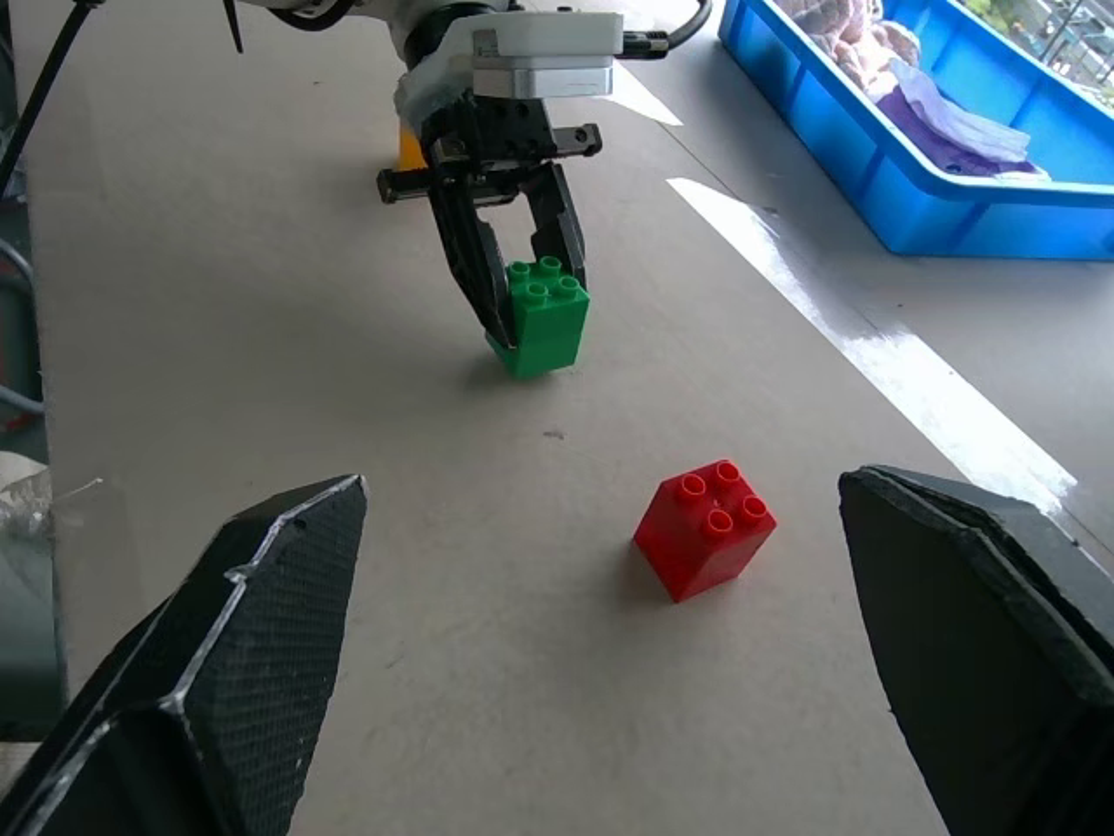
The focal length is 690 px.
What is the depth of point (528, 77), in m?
0.232
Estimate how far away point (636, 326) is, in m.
0.343
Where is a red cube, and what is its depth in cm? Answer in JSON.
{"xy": [705, 523], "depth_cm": 22.2}
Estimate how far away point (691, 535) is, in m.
0.226
